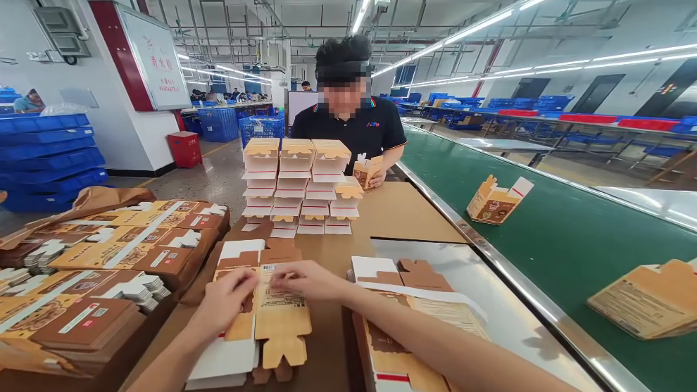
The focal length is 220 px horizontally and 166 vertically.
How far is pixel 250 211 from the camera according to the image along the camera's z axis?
20.47 inches

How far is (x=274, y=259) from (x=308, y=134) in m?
0.762

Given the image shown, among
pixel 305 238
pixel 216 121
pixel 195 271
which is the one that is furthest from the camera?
pixel 216 121

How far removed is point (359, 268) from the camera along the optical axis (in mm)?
372

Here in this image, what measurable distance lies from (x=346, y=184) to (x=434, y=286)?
1.124 ft

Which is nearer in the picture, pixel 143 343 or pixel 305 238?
pixel 143 343

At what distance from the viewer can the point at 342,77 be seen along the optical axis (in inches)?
30.62

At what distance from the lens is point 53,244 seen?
13.66 inches

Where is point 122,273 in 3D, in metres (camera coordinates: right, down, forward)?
(-0.406, 0.187, 0.322)

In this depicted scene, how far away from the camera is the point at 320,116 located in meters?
0.923

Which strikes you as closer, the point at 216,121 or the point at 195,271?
the point at 195,271

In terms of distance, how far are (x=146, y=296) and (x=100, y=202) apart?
16.00 inches

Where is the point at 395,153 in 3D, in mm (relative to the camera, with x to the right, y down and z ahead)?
(198, -248, 1033)

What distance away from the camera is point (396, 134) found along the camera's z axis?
105.9cm

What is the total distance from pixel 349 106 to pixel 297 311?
847 millimetres

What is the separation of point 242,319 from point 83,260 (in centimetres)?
37.9

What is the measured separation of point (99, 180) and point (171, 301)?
242.9 cm

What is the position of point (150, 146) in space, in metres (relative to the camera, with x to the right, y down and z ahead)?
(-2.066, -0.679, 1.907)

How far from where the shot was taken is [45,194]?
1.372 metres

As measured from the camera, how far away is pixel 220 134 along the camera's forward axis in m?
3.467

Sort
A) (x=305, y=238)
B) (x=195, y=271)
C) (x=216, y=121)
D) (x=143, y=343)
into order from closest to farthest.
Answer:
1. (x=143, y=343)
2. (x=195, y=271)
3. (x=305, y=238)
4. (x=216, y=121)

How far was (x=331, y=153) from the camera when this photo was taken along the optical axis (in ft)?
1.413
